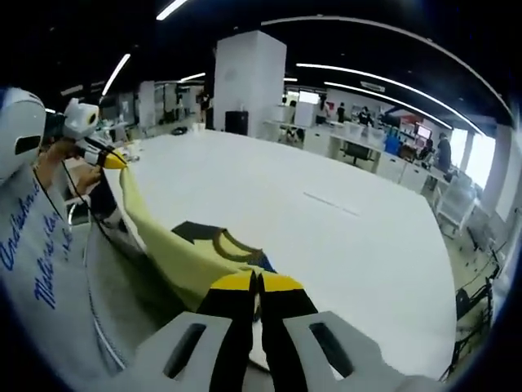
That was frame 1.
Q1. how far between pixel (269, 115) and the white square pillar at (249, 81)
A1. 78.8 cm

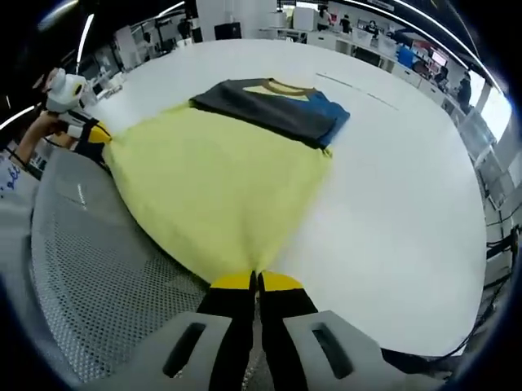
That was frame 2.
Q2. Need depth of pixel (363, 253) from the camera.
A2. 16.9 cm

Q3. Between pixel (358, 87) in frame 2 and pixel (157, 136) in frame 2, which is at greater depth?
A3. pixel (358, 87) in frame 2

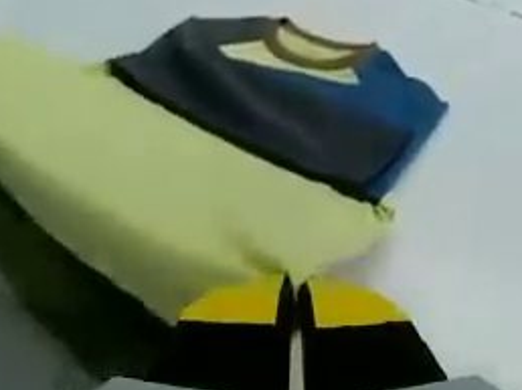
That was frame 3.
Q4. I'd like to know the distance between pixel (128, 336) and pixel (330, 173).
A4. 19.5 cm

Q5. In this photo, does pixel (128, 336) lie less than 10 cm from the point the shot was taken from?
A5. nope

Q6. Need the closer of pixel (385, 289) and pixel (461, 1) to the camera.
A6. pixel (385, 289)

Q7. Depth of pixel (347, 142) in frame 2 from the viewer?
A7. 26.1 cm

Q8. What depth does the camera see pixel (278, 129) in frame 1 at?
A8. 338.3 cm

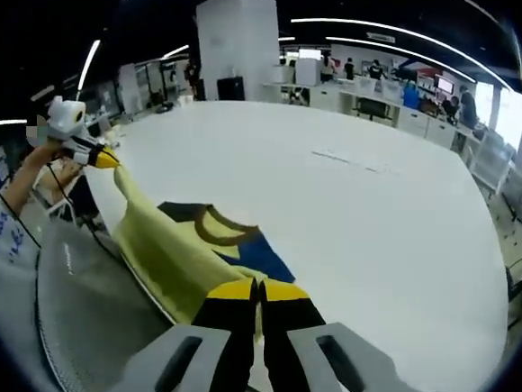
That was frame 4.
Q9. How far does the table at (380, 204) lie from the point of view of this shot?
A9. 37.0 cm

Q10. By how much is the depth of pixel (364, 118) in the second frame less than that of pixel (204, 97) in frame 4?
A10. 283.9 cm

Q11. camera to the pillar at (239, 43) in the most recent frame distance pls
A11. 216.6 cm

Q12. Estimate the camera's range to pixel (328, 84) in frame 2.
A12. 39.0 cm

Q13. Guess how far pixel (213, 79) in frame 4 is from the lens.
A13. 276.9 cm

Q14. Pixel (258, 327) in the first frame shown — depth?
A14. 24.8 cm

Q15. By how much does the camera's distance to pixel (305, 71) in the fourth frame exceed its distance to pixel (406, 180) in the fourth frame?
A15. 160.7 cm

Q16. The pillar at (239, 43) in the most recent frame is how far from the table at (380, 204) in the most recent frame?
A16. 298.5 cm

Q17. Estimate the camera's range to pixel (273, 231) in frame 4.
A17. 33.7 cm

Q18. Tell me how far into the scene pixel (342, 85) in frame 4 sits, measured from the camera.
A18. 230.7 cm

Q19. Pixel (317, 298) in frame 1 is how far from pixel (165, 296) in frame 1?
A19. 31.9 cm

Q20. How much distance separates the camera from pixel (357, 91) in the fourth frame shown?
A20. 183.1 cm

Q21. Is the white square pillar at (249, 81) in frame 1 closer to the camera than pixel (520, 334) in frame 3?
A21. nope

